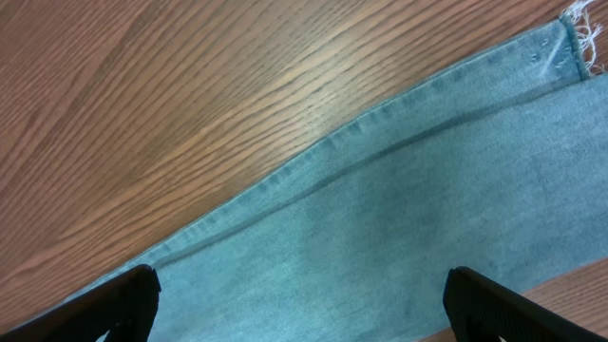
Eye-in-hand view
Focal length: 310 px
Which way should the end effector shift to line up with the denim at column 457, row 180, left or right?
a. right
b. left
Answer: a
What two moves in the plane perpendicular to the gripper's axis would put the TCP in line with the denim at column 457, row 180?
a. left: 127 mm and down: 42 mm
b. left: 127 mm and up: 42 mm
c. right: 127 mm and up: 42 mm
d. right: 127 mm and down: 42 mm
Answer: d
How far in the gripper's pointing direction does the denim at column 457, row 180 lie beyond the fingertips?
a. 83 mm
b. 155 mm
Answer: b
